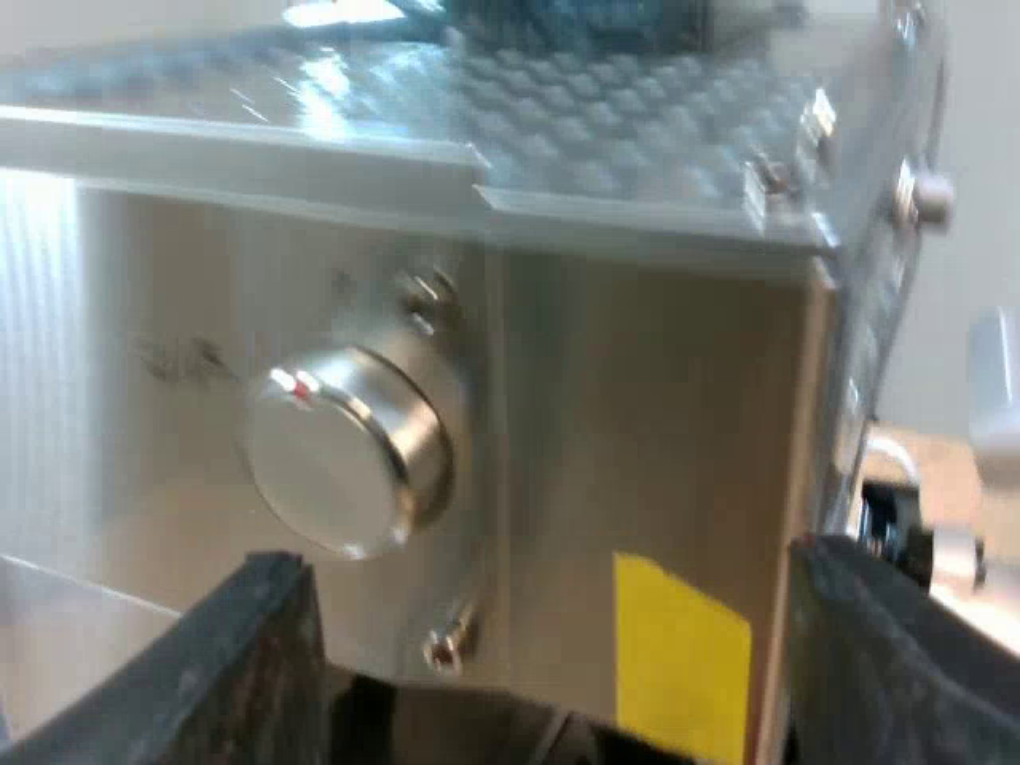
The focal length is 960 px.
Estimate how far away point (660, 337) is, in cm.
15.5
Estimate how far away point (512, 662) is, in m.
0.20
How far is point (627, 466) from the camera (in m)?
0.17
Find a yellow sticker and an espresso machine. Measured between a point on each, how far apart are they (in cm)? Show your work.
Yellow sticker: at (682, 651), depth ≈ 17.7 cm
Espresso machine: at (670, 415), depth ≈ 16.0 cm
Difference across the image ≈ 4.4 cm
Depth difference = 17.7 - 16.0 = 1.7 cm
Distance = sqrt(difference across the image^2 + depth difference^2) = sqrt(4.4^2 + 1.7^2) = 4.7 cm
